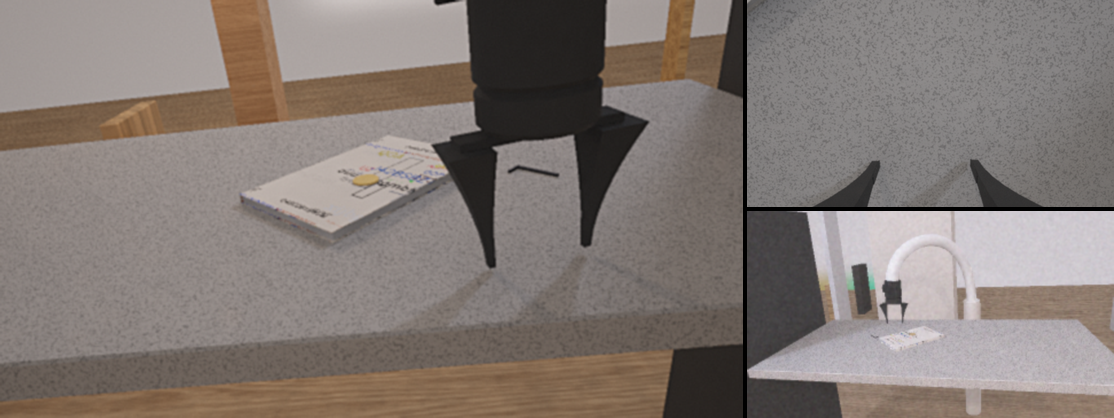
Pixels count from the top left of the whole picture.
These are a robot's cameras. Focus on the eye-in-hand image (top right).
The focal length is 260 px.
Please report how much more distance separates the camera from the point at x=1020, y=177 than from the point at x=826, y=84. Report lengths in centimeters.
2.7 cm
Which one is more distant from the lens: the point at x=989, y=33 or the point at x=1093, y=190?
The point at x=1093, y=190
Along the viewing direction, how far away is the point at x=1049, y=188? Report lengths in centimeters.
19.5 cm
Could you estimate how far the point at x=940, y=151 is from the camera? Report lengths in centimeters.
18.1 cm
